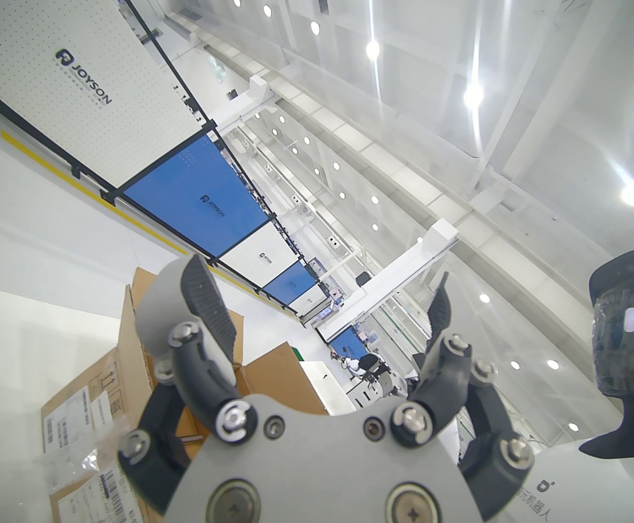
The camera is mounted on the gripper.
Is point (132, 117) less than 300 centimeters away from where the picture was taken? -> yes
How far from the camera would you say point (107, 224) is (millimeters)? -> 1766 millimeters
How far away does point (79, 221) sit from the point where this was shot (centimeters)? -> 150.3 centimeters
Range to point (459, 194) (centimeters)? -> 521.4 centimeters
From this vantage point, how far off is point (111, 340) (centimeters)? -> 47.2 centimeters
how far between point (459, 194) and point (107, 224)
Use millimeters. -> 5964 millimeters
